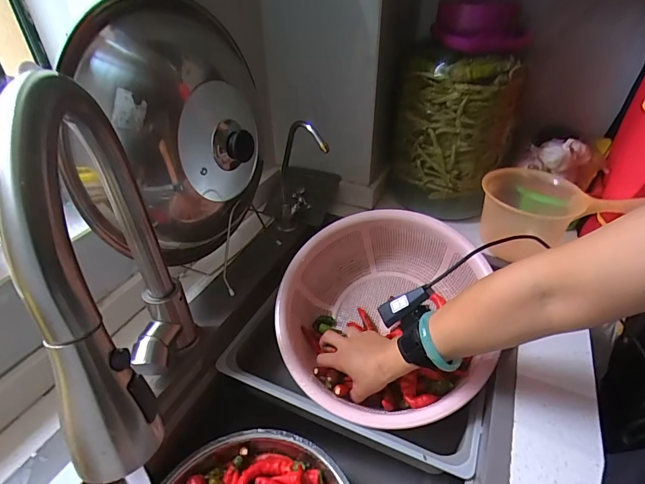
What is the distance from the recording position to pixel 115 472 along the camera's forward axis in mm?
234

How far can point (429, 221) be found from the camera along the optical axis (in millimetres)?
584

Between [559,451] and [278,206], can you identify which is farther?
[278,206]

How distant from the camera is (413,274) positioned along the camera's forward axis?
0.657 meters

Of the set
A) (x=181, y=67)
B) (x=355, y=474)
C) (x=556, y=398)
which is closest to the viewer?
(x=556, y=398)

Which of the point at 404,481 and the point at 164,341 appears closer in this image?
the point at 164,341

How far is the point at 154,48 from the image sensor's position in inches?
18.98

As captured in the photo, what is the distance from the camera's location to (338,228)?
61.2cm

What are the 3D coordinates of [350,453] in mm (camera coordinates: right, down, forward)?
(45, 328, 591)

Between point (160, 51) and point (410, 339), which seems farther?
point (160, 51)

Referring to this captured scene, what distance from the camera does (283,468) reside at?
49.3 cm

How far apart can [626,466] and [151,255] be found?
0.513 metres

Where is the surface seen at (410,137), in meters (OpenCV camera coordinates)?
(0.159, -0.189, 0.676)

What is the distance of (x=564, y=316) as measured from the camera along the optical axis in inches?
12.41

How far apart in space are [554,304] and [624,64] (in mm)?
713

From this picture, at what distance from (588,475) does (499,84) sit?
51.7 centimetres

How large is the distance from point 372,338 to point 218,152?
1.077ft

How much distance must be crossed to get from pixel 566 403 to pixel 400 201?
467mm

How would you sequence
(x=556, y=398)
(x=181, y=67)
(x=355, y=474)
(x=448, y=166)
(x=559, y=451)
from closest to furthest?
1. (x=559, y=451)
2. (x=556, y=398)
3. (x=181, y=67)
4. (x=355, y=474)
5. (x=448, y=166)

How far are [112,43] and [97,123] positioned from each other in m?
0.223

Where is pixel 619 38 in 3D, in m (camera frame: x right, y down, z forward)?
(0.572, -0.392, 0.703)

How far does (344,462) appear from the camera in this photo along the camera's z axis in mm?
578

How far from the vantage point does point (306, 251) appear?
1.967ft
